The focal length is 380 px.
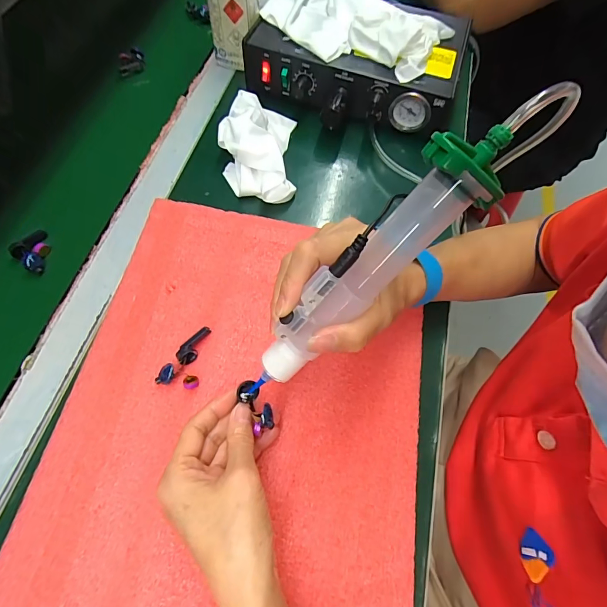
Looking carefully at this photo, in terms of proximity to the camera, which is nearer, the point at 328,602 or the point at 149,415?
the point at 328,602

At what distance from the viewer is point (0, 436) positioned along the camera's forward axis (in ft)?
0.929

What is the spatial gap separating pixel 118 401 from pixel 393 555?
8.84 inches

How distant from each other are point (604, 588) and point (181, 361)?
0.278 m

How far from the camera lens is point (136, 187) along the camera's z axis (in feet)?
1.286

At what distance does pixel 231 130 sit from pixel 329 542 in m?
0.371

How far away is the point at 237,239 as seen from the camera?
358 millimetres

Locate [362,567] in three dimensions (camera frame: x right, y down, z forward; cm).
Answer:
(3.9, 17.6, 25.4)

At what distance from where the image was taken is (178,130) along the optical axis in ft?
1.412

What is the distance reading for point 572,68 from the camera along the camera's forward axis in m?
0.609

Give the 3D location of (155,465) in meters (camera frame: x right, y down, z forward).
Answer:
(-0.106, 0.116, 0.273)

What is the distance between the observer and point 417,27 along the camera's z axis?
39.2 centimetres

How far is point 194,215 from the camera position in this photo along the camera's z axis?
0.366 metres

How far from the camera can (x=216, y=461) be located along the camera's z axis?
0.865 ft

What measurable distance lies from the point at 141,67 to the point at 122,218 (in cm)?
23.5

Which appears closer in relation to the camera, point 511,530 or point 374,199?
point 511,530

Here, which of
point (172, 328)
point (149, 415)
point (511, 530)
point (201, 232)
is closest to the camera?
point (511, 530)

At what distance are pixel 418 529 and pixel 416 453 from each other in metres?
0.050

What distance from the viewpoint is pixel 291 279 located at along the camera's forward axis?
0.212 metres

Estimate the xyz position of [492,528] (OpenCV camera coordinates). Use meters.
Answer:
(0.130, 0.155, 0.263)

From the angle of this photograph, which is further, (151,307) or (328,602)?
(151,307)

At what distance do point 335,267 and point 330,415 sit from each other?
0.141 metres

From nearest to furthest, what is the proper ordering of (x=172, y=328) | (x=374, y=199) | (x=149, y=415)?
(x=149, y=415)
(x=172, y=328)
(x=374, y=199)
